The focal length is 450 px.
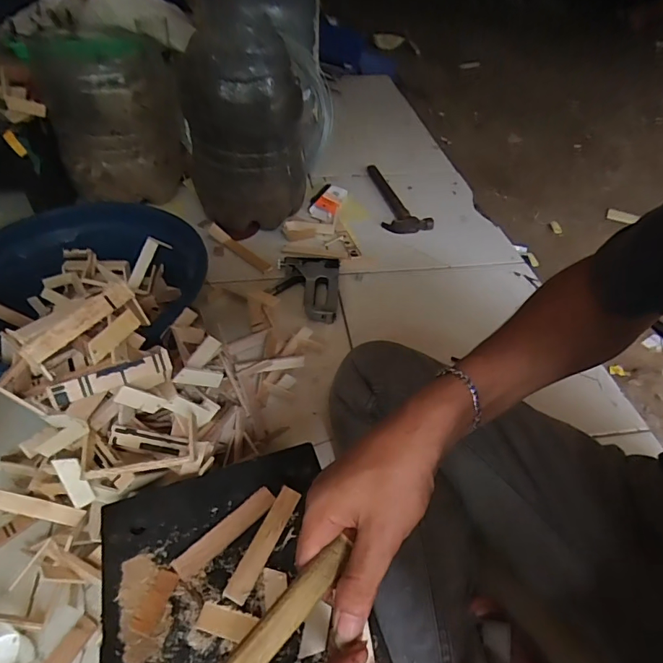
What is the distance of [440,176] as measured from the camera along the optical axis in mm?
1131

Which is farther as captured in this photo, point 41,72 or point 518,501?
point 41,72

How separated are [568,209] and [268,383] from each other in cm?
105.6

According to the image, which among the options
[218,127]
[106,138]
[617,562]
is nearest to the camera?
[617,562]

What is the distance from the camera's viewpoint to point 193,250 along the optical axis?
2.283 feet

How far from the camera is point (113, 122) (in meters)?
0.790

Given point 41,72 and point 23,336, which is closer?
point 23,336

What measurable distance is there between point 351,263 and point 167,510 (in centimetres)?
57.2

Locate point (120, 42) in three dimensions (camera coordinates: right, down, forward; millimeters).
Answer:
(-411, -564, 877)

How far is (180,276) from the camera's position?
758mm

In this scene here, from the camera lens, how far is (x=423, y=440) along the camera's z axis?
0.919ft

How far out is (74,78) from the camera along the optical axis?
0.740 metres

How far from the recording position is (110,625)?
0.347m

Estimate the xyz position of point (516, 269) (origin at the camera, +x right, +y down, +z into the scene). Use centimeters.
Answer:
(36.6, -12.3, 88.7)

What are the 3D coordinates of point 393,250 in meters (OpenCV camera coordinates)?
(0.126, -0.163, 0.903)

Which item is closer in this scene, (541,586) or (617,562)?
(617,562)

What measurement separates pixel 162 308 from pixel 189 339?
211mm

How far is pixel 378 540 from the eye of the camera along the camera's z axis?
10.48 inches

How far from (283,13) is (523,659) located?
1075mm

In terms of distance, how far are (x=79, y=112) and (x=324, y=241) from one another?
1.591 feet

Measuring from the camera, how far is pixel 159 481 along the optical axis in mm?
450

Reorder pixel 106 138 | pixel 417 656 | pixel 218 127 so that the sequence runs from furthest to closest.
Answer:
pixel 106 138 > pixel 218 127 > pixel 417 656

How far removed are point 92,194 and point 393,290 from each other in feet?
2.093
